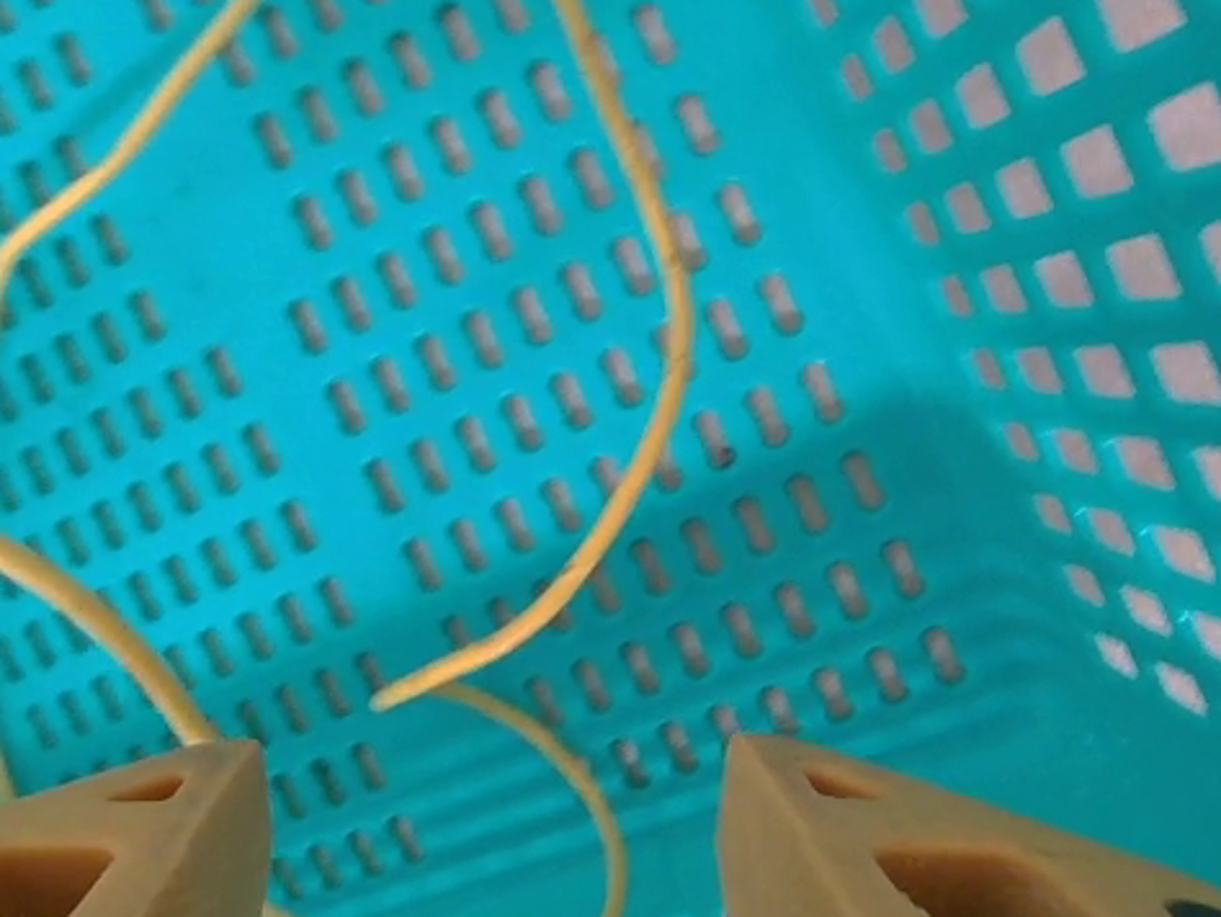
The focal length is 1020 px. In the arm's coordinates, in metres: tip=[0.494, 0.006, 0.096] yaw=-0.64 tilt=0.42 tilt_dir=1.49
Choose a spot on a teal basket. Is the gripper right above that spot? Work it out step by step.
Teal basket: at (1011, 323)
Going straight down, the gripper lands at: (604, 573)
Error right in the picture ~ 0.053 m
Error up in the picture ~ 0.042 m
Picture right, in the arm's axes = (cos(yaw), sin(yaw)) = (cos(-0.64), sin(-0.64)) = (0.802, -0.597)
Picture up, in the arm's axes = (-sin(yaw), cos(yaw)) = (0.597, 0.802)
Move = error right * picture right + error up * picture up = 0.053 * (0.802, -0.597) + 0.042 * (0.597, 0.802) = (0.068, 0.002) m
Target = tip + move = (0.494, 0.006) + (0.068, 0.002) = (0.562, 0.008) m
Distance to move = sqrt(0.068**2 + 0.002**2) = 0.068 m
Lined up (within 0.02 m)? 0.068 >= 0.02, so no
